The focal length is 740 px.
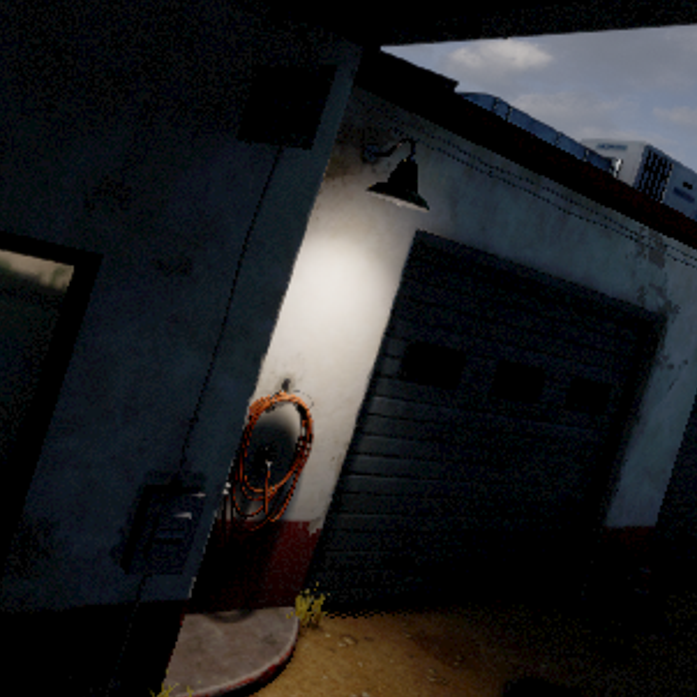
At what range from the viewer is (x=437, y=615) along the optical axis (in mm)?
6929

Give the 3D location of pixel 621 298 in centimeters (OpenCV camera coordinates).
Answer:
(276, -50, 713)

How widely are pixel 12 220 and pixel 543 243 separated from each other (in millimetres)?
4348

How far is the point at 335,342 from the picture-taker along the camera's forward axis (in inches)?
218

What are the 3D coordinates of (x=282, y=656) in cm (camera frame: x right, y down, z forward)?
(-40, 205, 535)

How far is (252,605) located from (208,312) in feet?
9.05

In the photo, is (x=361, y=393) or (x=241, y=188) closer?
(x=241, y=188)

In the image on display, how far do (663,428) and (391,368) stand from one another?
3857 mm

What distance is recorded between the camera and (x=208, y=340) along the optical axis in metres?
4.05

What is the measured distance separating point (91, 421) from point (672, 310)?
20.0 ft

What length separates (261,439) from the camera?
5.46m

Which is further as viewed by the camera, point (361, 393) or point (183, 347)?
point (361, 393)

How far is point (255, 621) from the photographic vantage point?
5.68 m

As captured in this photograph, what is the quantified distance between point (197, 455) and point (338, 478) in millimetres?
1894

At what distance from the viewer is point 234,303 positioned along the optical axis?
4.06m

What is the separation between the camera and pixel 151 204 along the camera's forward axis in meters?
3.69

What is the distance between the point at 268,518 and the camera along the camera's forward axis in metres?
5.42

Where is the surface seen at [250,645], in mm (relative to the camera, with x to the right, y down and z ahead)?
(-620, 1971, 5379)

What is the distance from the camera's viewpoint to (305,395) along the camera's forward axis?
5543mm

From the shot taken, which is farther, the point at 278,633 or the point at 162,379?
the point at 278,633

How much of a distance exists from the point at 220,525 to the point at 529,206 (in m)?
3.50
